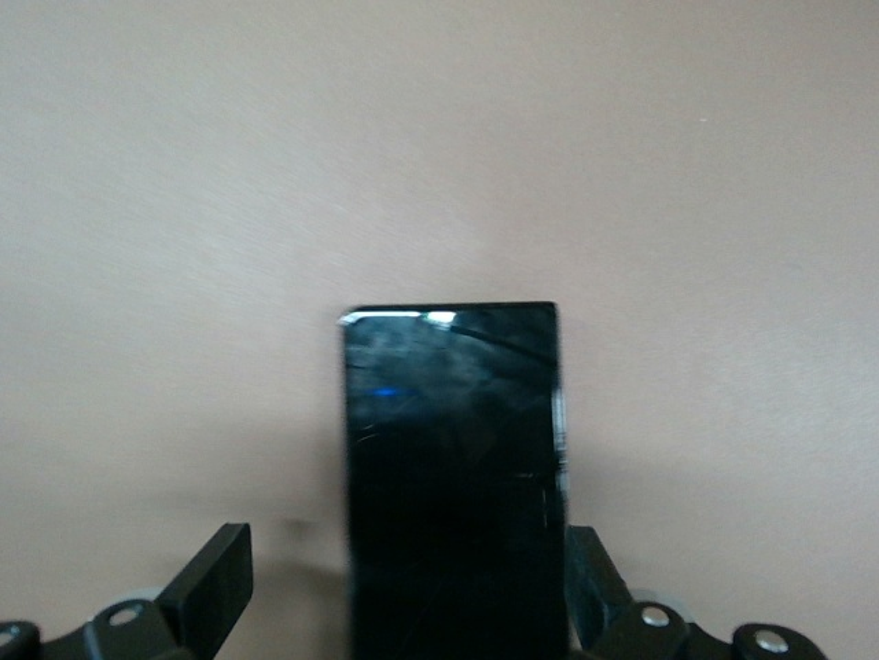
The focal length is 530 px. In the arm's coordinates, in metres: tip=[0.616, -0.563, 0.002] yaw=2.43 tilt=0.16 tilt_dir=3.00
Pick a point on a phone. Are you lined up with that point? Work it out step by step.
Phone: at (453, 469)
Spot straight below the gripper: (410, 537)
Offset right in the image ~ 0.013 m
Offset up in the image ~ 0.022 m
Image right, in the arm's axes = (cos(yaw), sin(yaw)) = (cos(2.43), sin(2.43)) = (-0.757, 0.653)
Image up, in the arm's axes = (-sin(yaw), cos(yaw)) = (-0.653, -0.757)
Move = offset right * image right + offset up * image up = 0.013 * (-0.757, 0.653) + 0.022 * (-0.653, -0.757) = (-0.024, -0.008) m
Target = tip + move = (0.616, -0.563) + (-0.024, -0.008) = (0.592, -0.571) m
Distance to move = sqrt((-0.024)**2 + (-0.008)**2) = 0.025 m
Lined up (within 0.02 m)? 0.025 >= 0.02, so no
